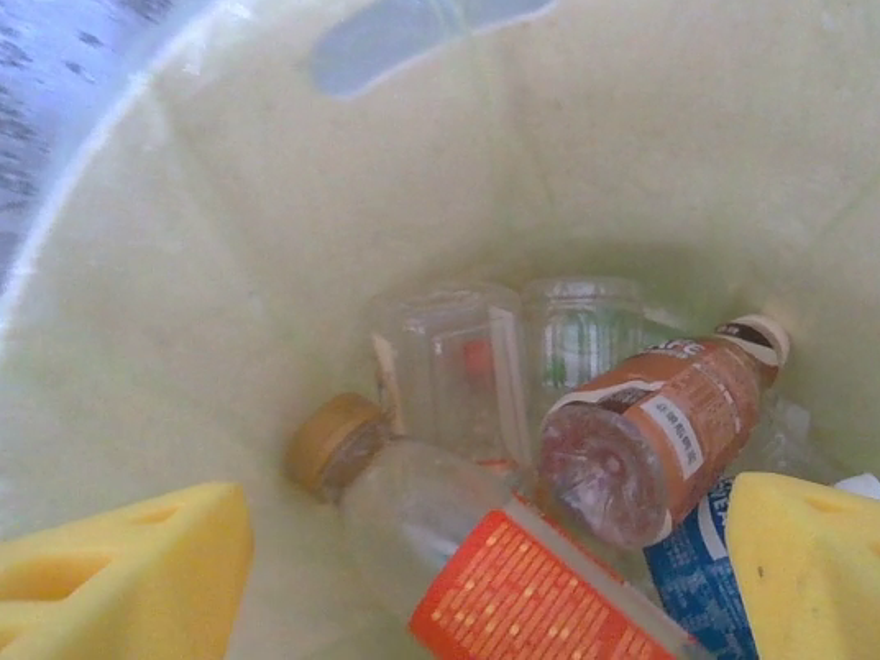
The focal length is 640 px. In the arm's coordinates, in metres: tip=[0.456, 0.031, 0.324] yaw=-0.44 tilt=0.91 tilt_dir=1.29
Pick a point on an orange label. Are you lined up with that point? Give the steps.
Orange label: pixel (506, 598)
Going straight down, the gripper lands at: (570, 546)
Error right in the image ≈ -0.020 m
Error up in the image ≈ -0.015 m
Image right, in the arm's axes = (cos(yaw), sin(yaw)) = (cos(-0.44), sin(-0.44)) = (0.905, -0.426)
Image up, in the arm's axes = (-sin(yaw), cos(yaw)) = (0.426, 0.905)
Move = error right * image right + error up * image up = -0.020 * (0.905, -0.426) + (-0.015) * (0.426, 0.905) = (-0.024, -0.005) m
Goal = tip + move = (0.456, 0.031) + (-0.024, -0.005) = (0.432, 0.026) m
Length of the move = sqrt((-0.024)^2 + (-0.005)^2) = 0.025 m
Lined up (within 0.02 m)? 0.025 >= 0.02, so no
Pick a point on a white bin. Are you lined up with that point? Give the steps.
White bin: pixel (747, 114)
Going straight down, the gripper lands at: (570, 546)
Error right in the image ≈ 0.078 m
Error up in the image ≈ 0.144 m
Image right, in the arm's axes = (cos(yaw), sin(yaw)) = (cos(-0.44), sin(-0.44)) = (0.905, -0.426)
Image up, in the arm's axes = (-sin(yaw), cos(yaw)) = (0.426, 0.905)
Move = error right * image right + error up * image up = 0.078 * (0.905, -0.426) + 0.144 * (0.426, 0.905) = (0.132, 0.097) m
Goal = tip + move = (0.456, 0.031) + (0.132, 0.097) = (0.588, 0.128) m
Length of the move = sqrt(0.132^2 + 0.097^2) = 0.164 m
Lined up (within 0.02 m)? 0.164 >= 0.02, so no
